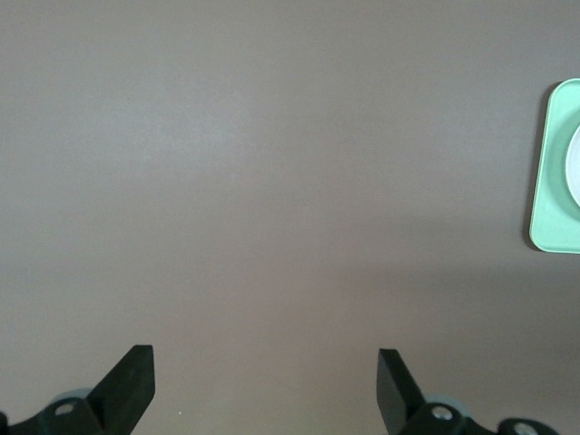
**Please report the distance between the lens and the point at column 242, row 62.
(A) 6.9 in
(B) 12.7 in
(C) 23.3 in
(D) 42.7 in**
C

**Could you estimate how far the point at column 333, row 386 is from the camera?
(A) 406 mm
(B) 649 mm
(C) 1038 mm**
B

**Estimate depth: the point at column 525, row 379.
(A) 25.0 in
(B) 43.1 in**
A

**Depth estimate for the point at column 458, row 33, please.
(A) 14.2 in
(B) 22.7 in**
B

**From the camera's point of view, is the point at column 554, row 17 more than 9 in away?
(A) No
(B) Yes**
B

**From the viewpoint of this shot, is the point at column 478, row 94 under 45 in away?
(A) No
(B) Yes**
B

